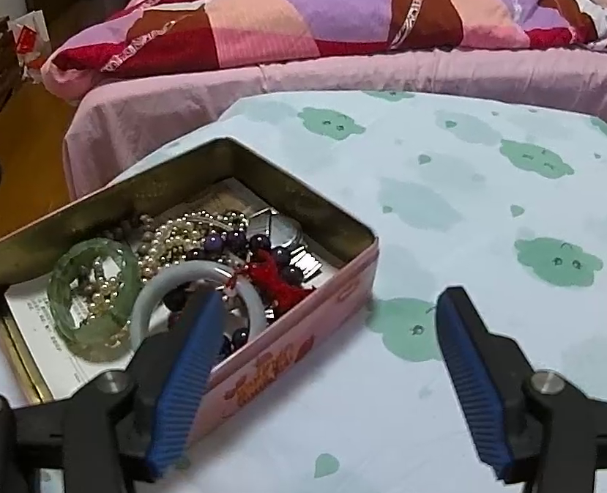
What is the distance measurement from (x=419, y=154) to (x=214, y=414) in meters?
0.265

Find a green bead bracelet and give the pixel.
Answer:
(93,301)

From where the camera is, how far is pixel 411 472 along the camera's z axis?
191 mm

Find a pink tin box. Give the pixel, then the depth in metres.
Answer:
[309,345], 0.236 metres

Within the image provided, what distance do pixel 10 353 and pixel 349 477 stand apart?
171 millimetres

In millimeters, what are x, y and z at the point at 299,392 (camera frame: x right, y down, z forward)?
(-2, 76, 226)

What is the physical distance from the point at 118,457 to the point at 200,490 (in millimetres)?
147

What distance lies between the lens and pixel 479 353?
0.086 metres

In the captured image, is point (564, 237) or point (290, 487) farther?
point (564, 237)

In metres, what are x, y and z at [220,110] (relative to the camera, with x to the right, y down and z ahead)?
(-0.164, -0.263, 0.841)

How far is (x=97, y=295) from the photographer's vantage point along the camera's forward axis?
24.3 centimetres

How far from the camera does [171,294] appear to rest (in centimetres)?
24.5

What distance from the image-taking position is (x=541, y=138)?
37.0 centimetres

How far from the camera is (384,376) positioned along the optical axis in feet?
0.757

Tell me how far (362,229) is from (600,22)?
3.933 ft

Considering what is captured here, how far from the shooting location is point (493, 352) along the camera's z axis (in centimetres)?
8.5

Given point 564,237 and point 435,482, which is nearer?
point 435,482

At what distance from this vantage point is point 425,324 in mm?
252

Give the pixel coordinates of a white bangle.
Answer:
[184, 279]
